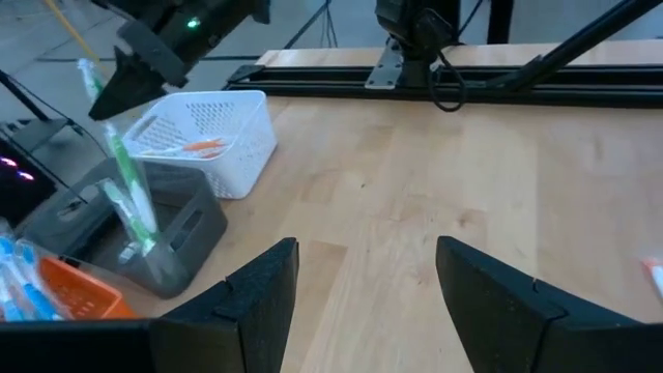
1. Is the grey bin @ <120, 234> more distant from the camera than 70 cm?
no
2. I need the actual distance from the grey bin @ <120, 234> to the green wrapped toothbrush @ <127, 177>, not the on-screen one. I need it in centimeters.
16.2 cm
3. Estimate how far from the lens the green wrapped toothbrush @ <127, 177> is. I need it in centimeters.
35.1 cm
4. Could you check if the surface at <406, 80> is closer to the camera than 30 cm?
no
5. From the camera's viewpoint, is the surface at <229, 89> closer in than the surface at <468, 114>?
no
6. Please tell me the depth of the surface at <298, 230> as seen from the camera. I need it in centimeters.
40.9 cm
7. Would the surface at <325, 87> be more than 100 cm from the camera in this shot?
no
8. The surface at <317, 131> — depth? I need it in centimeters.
53.6 cm
